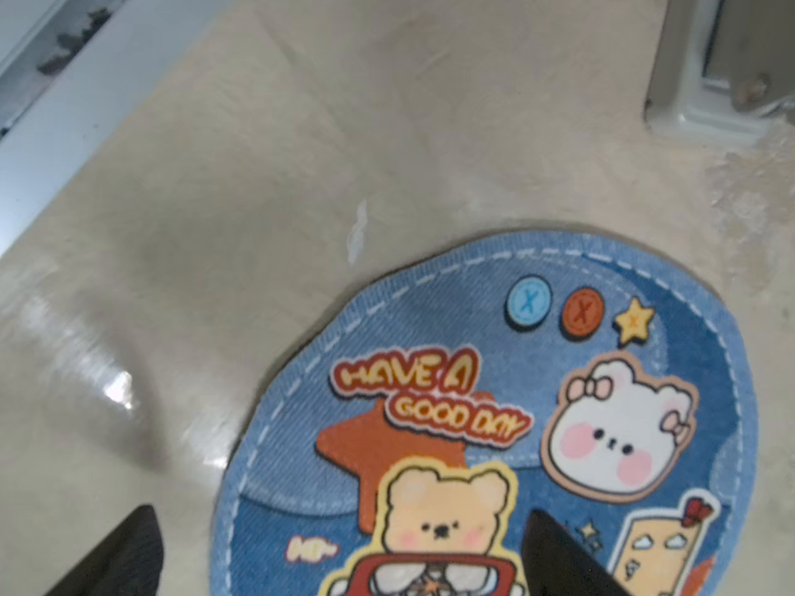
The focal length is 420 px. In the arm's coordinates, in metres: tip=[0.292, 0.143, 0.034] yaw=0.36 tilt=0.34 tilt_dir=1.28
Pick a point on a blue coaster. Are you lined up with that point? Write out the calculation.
Blue coaster: at (485, 444)
Spot straight below the gripper: (345, 477)
Error right in the picture ≈ 0.041 m
Error up in the picture ≈ 0.005 m
Picture right, in the arm's axes = (cos(yaw), sin(yaw)) = (cos(0.36), sin(0.36)) = (0.936, 0.352)
Picture up, in the arm's axes = (-sin(yaw), cos(yaw)) = (-0.352, 0.936)
Move = error right * picture right + error up * picture up = 0.041 * (0.936, 0.352) + 0.005 * (-0.352, 0.936) = (0.037, 0.019) m
New position = tip + move = (0.292, 0.143) + (0.037, 0.019) = (0.329, 0.162) m
Distance to move = sqrt(0.037^2 + 0.019^2) = 0.042 m
Lined up (within 0.02 m)? 0.042 >= 0.02, so no
